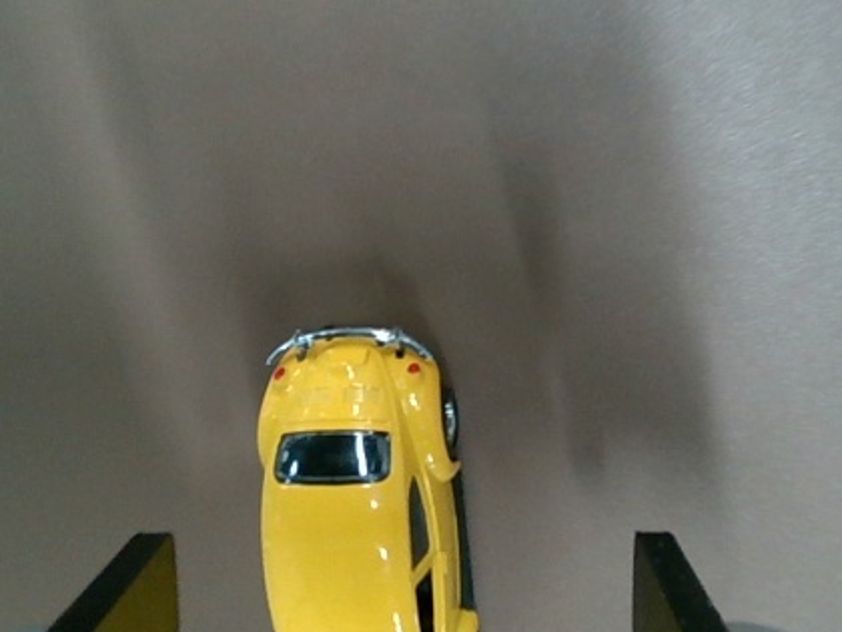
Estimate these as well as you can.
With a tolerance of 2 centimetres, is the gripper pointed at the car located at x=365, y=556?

Yep

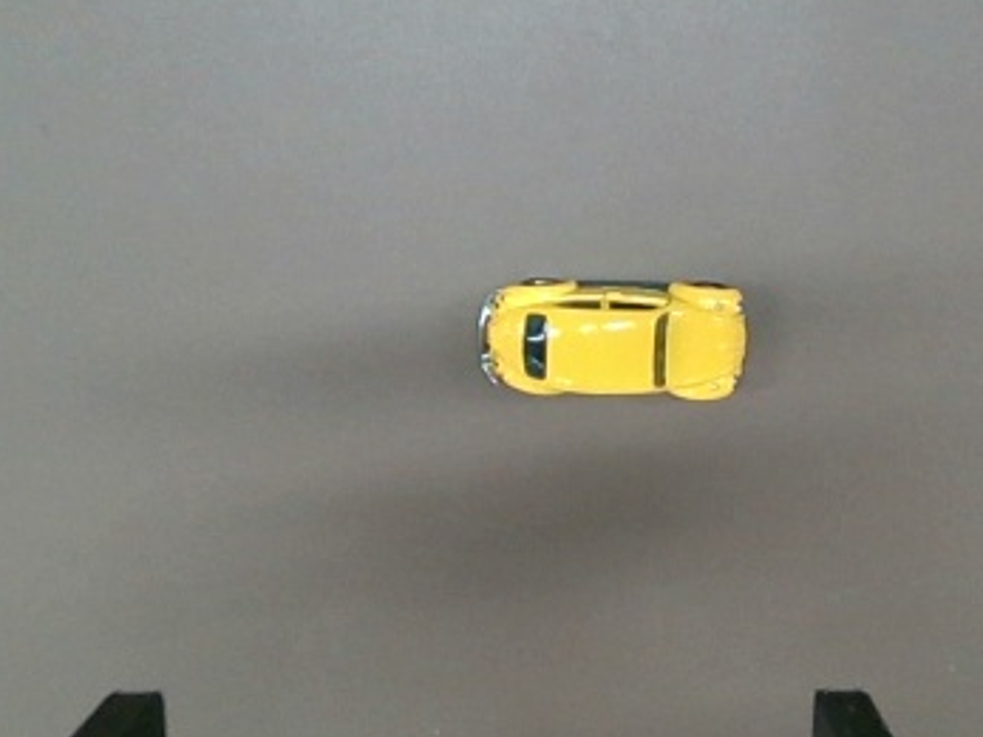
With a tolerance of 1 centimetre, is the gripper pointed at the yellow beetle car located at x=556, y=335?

Nope

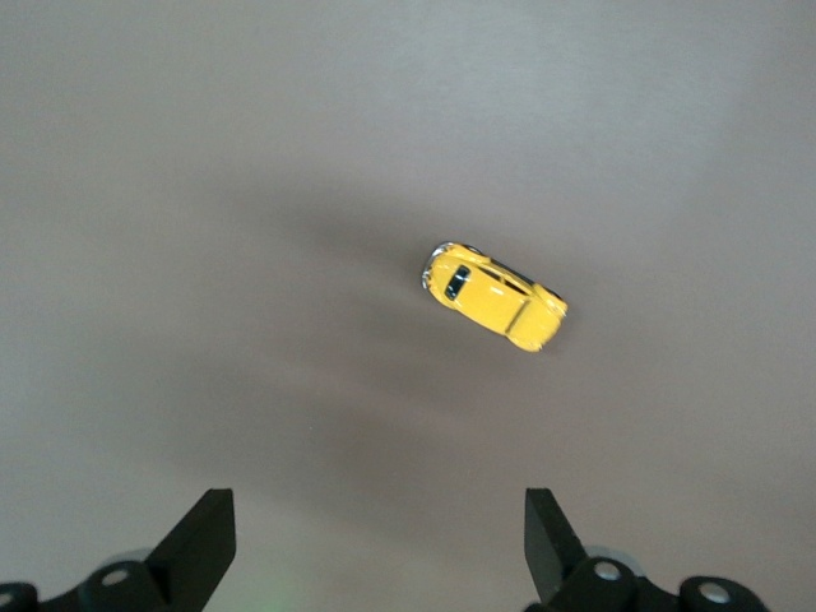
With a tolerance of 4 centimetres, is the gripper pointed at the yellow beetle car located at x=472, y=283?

Nope

